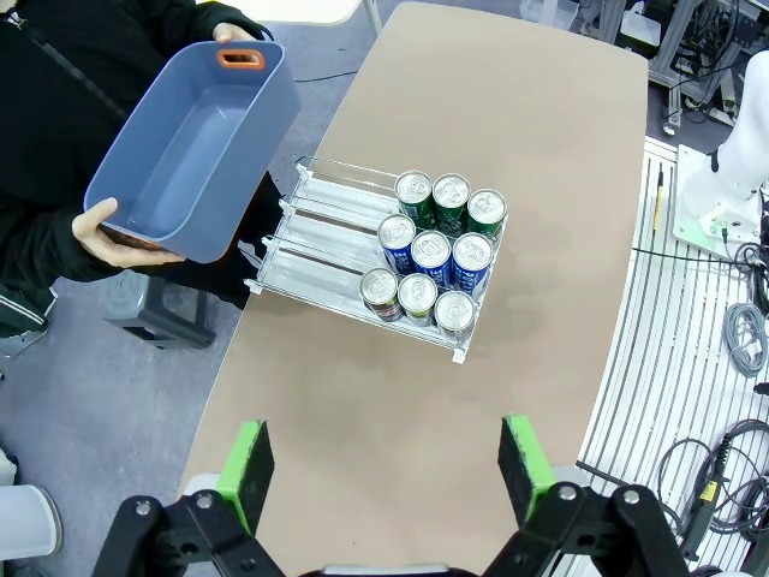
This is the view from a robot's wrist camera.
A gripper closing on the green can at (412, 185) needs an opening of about 44 mm.
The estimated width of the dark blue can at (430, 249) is 47 mm.
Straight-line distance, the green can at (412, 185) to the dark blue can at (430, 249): 98 mm.
